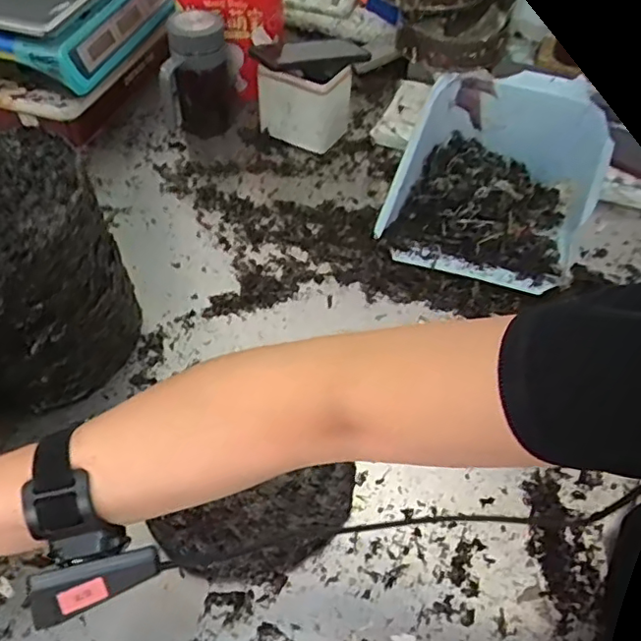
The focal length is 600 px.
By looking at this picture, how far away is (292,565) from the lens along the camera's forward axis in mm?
521

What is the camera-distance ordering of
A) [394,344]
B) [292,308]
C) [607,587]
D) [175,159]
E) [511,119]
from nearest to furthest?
1. [394,344]
2. [607,587]
3. [292,308]
4. [511,119]
5. [175,159]

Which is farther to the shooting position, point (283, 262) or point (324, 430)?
point (283, 262)

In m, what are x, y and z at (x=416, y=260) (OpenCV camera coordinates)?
(0.117, -0.074, 0.736)

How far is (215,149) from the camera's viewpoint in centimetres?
89.4

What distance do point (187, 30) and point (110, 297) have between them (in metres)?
0.416

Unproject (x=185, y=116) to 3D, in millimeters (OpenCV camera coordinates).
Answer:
(-200, -302, 891)

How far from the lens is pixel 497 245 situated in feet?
2.410

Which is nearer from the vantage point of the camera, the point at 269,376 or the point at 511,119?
the point at 269,376

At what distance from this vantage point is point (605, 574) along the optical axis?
51.7cm

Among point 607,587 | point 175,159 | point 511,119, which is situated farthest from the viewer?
point 175,159

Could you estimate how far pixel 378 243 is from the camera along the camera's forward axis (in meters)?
0.767

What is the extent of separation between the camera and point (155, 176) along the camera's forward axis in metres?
0.840

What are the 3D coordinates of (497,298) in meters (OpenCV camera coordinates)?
(0.207, -0.026, 0.703)

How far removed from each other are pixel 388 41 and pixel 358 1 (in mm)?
185

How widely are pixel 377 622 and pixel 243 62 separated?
0.759 meters

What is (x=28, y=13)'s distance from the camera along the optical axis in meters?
1.053

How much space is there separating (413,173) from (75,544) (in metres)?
0.628

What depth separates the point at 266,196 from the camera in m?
0.810

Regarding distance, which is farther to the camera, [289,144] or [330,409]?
[289,144]

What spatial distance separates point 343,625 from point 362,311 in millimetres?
336

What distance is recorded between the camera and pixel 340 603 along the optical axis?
1.658 feet

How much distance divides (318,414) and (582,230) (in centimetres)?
61.1
